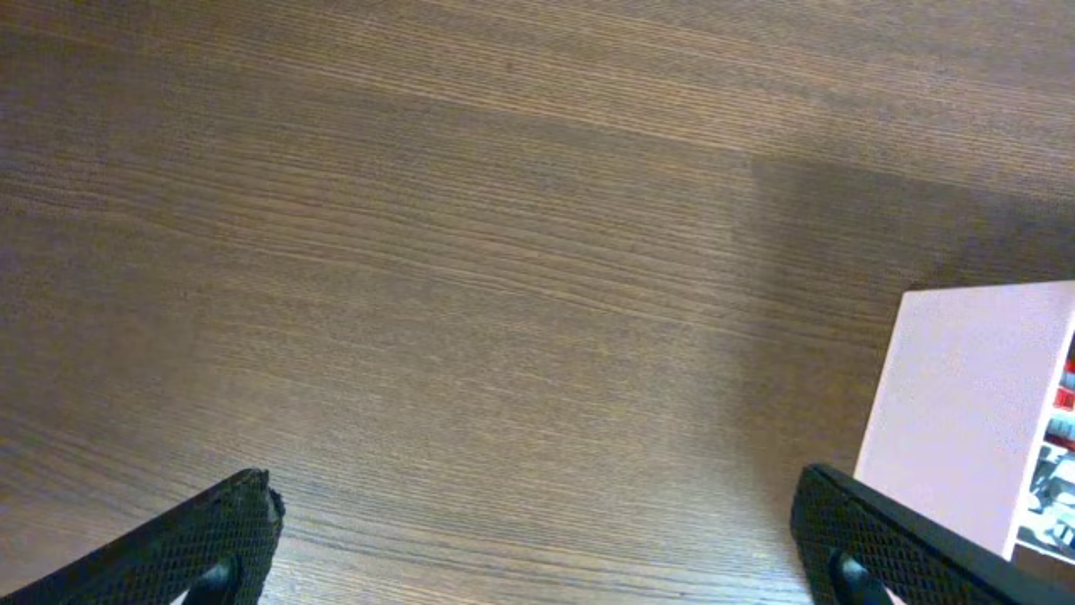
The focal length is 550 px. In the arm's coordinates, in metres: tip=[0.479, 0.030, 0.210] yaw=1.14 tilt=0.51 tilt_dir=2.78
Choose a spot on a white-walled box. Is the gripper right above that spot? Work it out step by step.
White-walled box: at (971, 372)
Where the gripper would land: (553, 382)
Error right in the image ~ 0.183 m
Error up in the image ~ 0.012 m
Image right, in the arm's axes = (cos(yaw), sin(yaw)) = (cos(1.14), sin(1.14)) = (0.418, 0.909)
Image up, in the arm's axes = (-sin(yaw), cos(yaw)) = (-0.909, 0.418)
Move = error right * image right + error up * image up = 0.183 * (0.418, 0.909) + 0.012 * (-0.909, 0.418) = (0.066, 0.171) m
Target = tip + move = (0.479, 0.030) + (0.066, 0.171) = (0.545, 0.201) m
Distance to move = sqrt(0.066**2 + 0.171**2) = 0.183 m
Lined up (within 0.02 m)? 0.183 >= 0.02, so no
